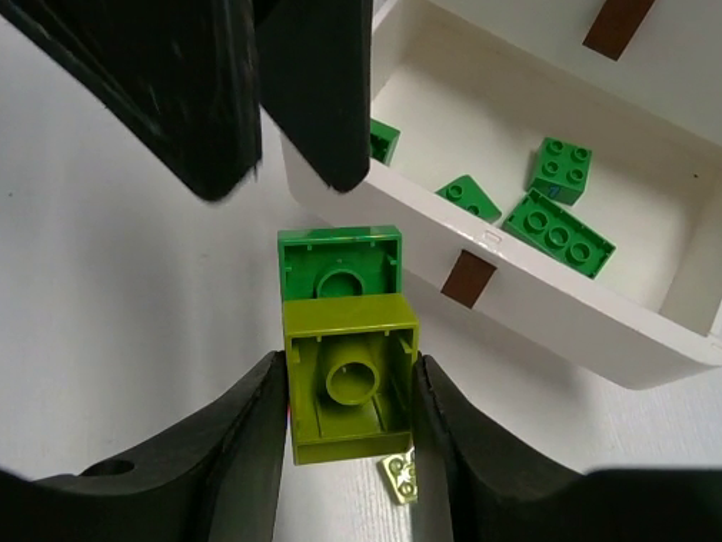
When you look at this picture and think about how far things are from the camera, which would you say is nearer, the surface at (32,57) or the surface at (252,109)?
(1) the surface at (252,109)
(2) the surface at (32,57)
1
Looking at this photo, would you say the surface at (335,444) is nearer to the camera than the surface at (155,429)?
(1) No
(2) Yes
2
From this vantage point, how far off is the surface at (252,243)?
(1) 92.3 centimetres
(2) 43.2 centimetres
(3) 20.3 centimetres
2
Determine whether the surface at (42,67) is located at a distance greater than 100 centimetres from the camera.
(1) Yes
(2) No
2
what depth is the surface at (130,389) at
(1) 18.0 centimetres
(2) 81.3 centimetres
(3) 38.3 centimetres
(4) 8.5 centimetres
3
